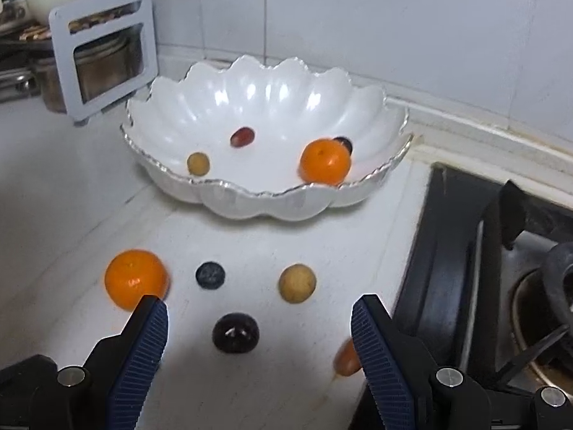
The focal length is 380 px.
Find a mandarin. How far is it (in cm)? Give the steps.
Pixel: (323, 161)
Edge pixels: (299, 157), (351, 163)
Size in pixels = √((351 - 299)² + (163 - 157)²) = 52 px
Physical size ≈ 4.8 cm
Distance = focal length · physical size / size in pixels = 380 · 4.8 / 52 = 35.1 cm
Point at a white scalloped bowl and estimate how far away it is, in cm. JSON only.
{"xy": [161, 120], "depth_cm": 40.3}
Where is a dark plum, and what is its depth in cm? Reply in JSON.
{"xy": [234, 331], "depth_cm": 22.3}
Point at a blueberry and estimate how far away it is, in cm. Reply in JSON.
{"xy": [209, 275], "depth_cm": 27.0}
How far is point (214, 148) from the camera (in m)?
0.415
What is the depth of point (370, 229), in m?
0.328
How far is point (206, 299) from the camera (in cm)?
26.8
